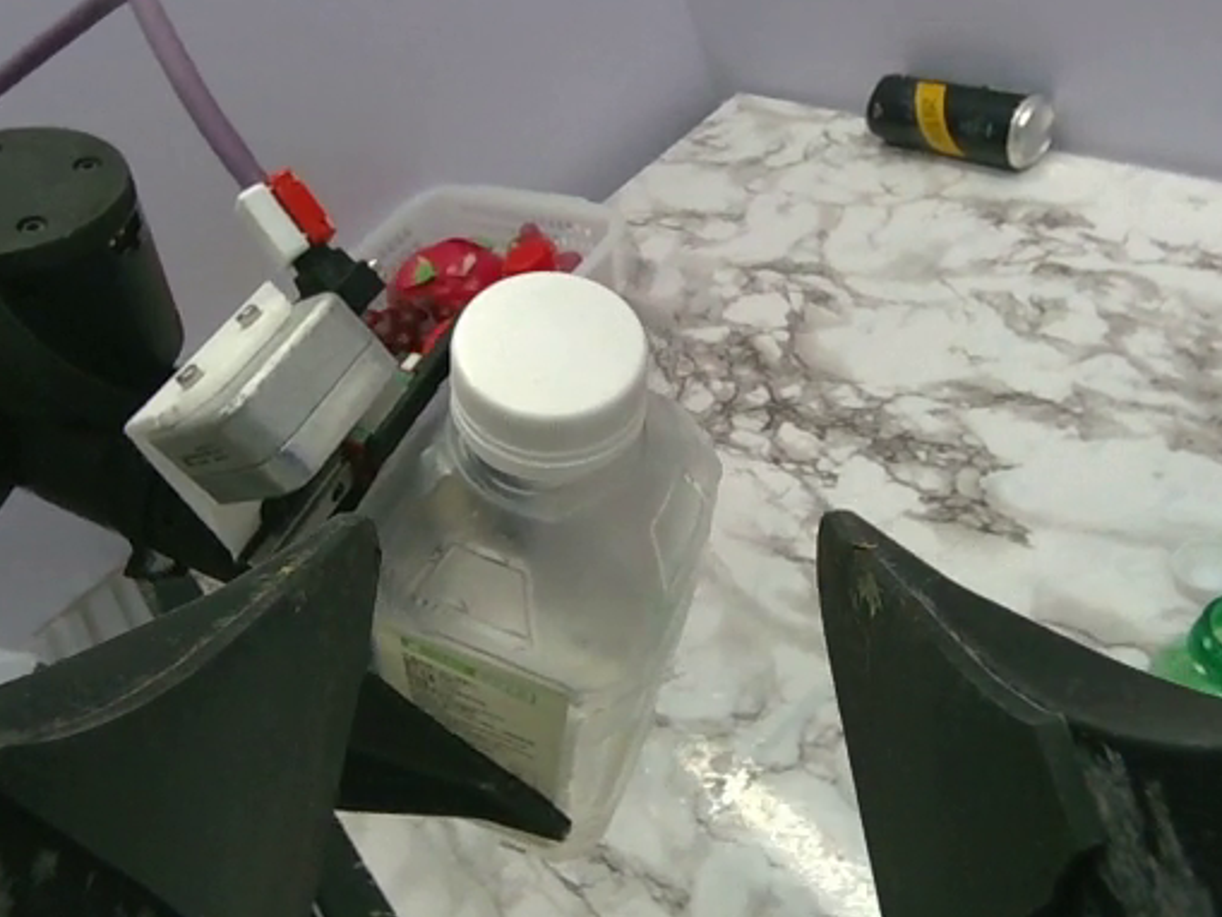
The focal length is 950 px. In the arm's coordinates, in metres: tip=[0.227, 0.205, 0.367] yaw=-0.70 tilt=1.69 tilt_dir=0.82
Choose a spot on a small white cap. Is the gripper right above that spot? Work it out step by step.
Small white cap: at (1206, 567)
Going straight down, the gripper lands: below the image
Offset right in the image ≈ 0.188 m
Offset up in the image ≈ 0.195 m
Image right, in the arm's axes = (cos(yaw), sin(yaw)) = (cos(-0.70), sin(-0.70)) = (0.765, -0.644)
Image up, in the arm's axes = (-sin(yaw), cos(yaw)) = (0.644, 0.765)
Move = offset right × image right + offset up × image up = 0.188 × (0.765, -0.644) + 0.195 × (0.644, 0.765) = (0.269, 0.028) m
New position = tip + move = (0.227, 0.205) + (0.269, 0.028) = (0.496, 0.233) m
Distance to move = √(0.269² + 0.028²) = 0.270 m
Lined up (within 0.02 m)? 0.270 ≥ 0.02, so no
